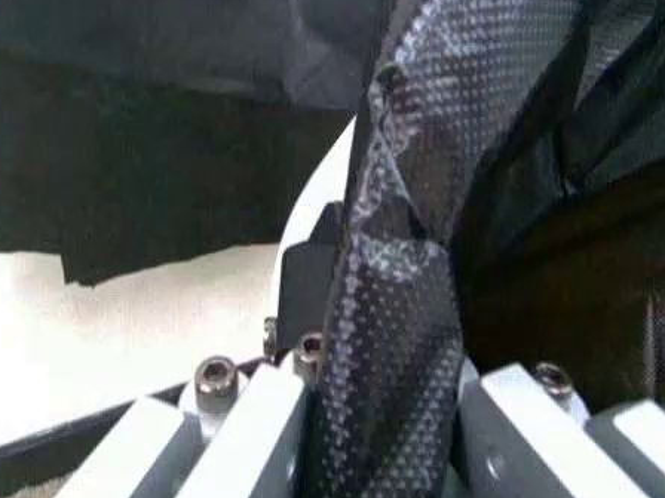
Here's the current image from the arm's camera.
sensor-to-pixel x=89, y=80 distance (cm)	30
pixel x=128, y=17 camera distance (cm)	30
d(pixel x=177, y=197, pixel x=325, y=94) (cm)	14
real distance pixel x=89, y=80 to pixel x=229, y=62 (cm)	10
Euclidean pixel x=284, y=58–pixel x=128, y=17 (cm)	12
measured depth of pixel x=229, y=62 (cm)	35
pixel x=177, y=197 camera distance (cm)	38
